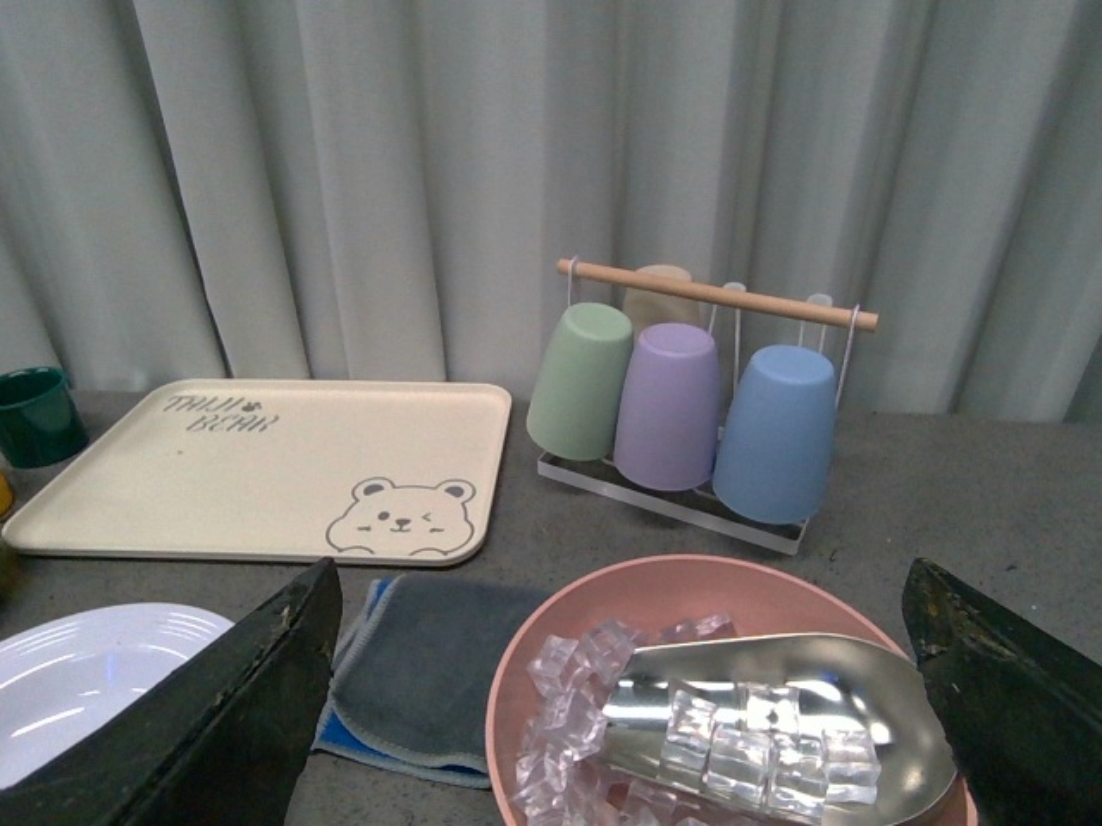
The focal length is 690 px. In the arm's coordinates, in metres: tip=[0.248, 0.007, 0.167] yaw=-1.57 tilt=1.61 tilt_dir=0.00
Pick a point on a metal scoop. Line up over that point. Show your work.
Metal scoop: at (758, 716)
Going straight down, the gripper lands: below the image
Error right in the image ≈ 0.079 m
Error up in the image ≈ 0.132 m
Image right, in the arm's axes = (cos(yaw), sin(yaw)) = (cos(-1.57), sin(-1.57)) = (0.001, -1.000)
Image up, in the arm's axes = (-sin(yaw), cos(yaw)) = (1.000, 0.001)
Move = error right * image right + error up * image up = 0.079 * (0.001, -1.000) + 0.132 * (1.000, 0.001) = (0.132, -0.079) m
Target = tip + move = (0.248, 0.007) + (0.132, -0.079) = (0.380, -0.072) m
Length of the move = sqrt(0.132^2 + (-0.079)^2) = 0.154 m
Already lined up (within 0.02 m)? 0.154 >= 0.02, so no
